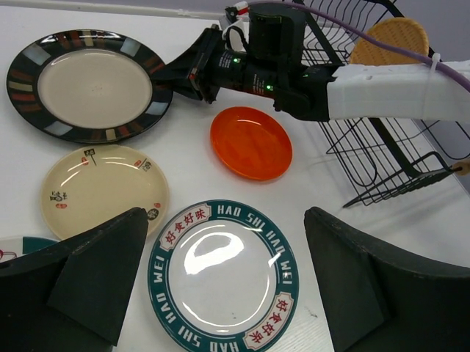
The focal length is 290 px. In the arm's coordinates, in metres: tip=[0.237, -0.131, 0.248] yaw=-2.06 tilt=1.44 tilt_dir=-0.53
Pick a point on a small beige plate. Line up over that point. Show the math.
Small beige plate: at (100, 181)
Spot straight below the gripper: (168, 291)
Offset right in the picture ≈ -0.105 m
Offset up in the picture ≈ 0.132 m
Picture right, in the arm's axes = (cos(yaw), sin(yaw)) = (cos(-2.06), sin(-2.06)) = (-0.470, -0.883)
Picture up, in the arm's axes = (-sin(yaw), cos(yaw)) = (0.883, -0.470)
Move = offset right * picture right + offset up * picture up = -0.105 * (-0.470, -0.883) + 0.132 * (0.883, -0.470) = (0.166, 0.031) m
Goal = tip + move = (0.237, -0.131) + (0.166, 0.031) = (0.403, -0.100) m
Length of the move = sqrt(0.166^2 + 0.031^2) = 0.169 m
Lined up to begin with (within 0.02 m)? 0.169 >= 0.02, so no
